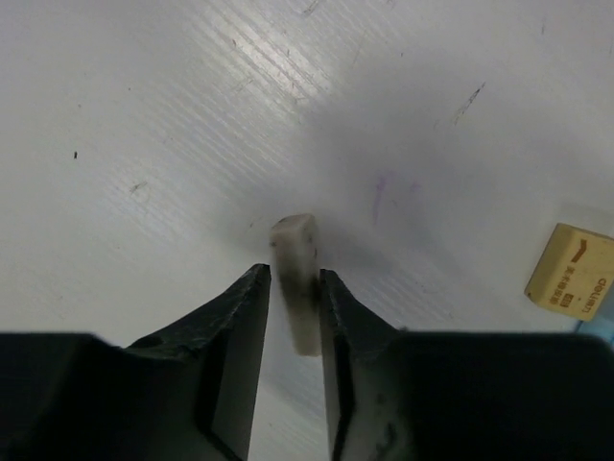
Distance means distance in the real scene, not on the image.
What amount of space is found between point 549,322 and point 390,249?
74 mm

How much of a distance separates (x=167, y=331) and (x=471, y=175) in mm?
119

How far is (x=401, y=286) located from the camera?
0.158 metres

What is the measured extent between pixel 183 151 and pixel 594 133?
153 millimetres

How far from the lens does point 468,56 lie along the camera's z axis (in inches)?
5.16

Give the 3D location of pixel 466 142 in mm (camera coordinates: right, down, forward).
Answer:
(59, -34, 139)

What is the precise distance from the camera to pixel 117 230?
16.2 cm

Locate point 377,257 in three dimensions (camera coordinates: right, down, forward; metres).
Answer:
(0.029, 0.010, 0.155)

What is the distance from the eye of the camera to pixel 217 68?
0.459ft

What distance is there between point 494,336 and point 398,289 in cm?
12.6

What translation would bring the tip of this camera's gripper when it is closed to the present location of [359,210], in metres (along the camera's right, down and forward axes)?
(0.027, -0.026, 0.001)

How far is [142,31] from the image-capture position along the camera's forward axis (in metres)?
0.138

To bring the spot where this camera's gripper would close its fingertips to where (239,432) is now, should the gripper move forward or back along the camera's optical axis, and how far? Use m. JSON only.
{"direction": "back", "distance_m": 0.053}

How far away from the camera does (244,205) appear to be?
6.06 inches

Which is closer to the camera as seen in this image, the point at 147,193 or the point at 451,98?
the point at 451,98

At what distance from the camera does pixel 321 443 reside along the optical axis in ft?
0.606

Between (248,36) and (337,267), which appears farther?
(337,267)

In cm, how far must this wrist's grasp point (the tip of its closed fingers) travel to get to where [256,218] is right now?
2.8

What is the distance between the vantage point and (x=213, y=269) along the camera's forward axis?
16.3 cm

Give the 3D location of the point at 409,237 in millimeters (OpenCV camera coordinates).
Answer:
(41, 2, 151)

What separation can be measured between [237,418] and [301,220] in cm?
7.4

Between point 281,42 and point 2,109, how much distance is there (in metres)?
0.117

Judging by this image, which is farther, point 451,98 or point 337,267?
point 337,267

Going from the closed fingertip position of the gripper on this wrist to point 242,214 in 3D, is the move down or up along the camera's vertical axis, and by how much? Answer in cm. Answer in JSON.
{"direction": "up", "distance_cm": 2.5}

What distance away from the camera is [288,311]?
146 mm
